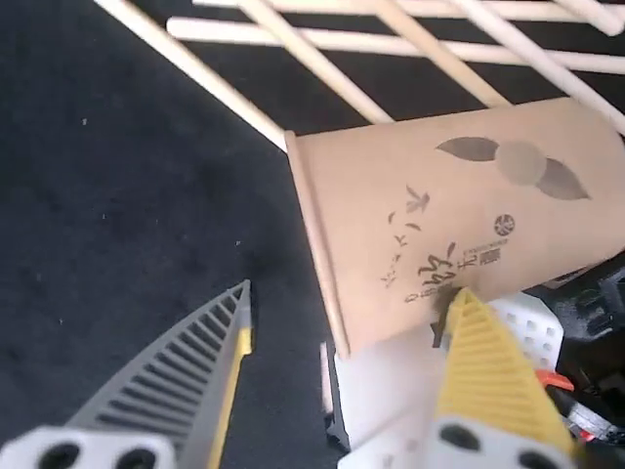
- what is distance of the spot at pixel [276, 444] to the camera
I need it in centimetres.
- 23.8 cm
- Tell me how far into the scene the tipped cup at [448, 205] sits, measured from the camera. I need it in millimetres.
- 142 mm
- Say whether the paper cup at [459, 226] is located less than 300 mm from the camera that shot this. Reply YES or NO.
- YES
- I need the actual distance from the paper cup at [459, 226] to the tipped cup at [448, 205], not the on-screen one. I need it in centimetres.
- 0.8 cm
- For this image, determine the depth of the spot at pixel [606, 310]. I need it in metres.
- 0.217 m
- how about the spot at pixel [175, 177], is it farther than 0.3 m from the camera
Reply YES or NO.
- NO
